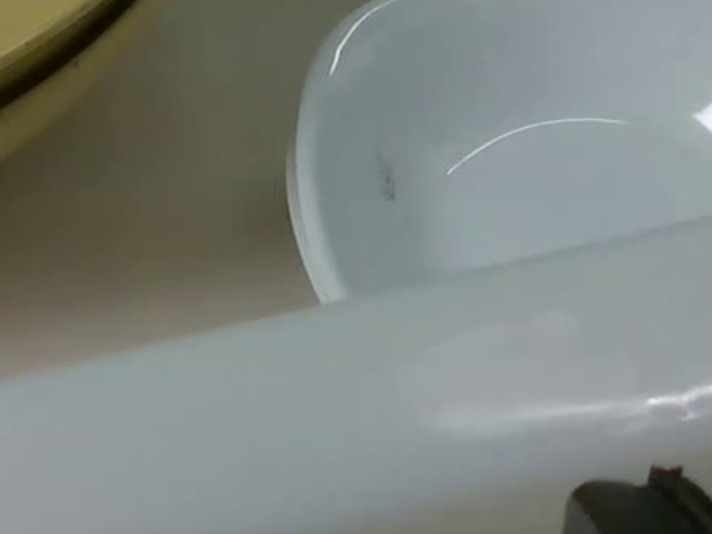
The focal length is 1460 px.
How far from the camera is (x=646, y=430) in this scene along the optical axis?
0.18m

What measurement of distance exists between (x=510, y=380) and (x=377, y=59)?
0.570 ft

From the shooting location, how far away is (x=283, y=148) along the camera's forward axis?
0.39m

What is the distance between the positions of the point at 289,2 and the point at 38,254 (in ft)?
0.35

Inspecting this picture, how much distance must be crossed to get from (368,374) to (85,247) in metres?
0.20

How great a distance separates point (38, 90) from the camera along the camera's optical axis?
0.946ft

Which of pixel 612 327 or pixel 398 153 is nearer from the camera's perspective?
pixel 612 327

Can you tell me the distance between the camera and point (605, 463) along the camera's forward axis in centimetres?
18.2

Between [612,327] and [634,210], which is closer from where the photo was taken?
[612,327]

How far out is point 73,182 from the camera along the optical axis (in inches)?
15.03

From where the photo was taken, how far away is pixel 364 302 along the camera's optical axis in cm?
19.0

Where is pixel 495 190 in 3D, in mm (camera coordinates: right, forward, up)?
(32, 352, 18)

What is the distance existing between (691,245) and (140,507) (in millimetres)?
78

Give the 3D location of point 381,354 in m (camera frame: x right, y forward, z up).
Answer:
(0.003, 0.185, -0.011)

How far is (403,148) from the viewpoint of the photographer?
0.35m

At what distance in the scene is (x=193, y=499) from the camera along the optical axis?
174 millimetres

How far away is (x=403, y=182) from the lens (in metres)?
0.35

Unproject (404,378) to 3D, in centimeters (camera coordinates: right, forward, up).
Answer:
(0.6, 18.3, -1.4)

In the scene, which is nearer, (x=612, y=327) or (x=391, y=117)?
(x=612, y=327)

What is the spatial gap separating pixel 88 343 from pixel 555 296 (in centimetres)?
18.7

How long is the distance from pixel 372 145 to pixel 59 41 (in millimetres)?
84
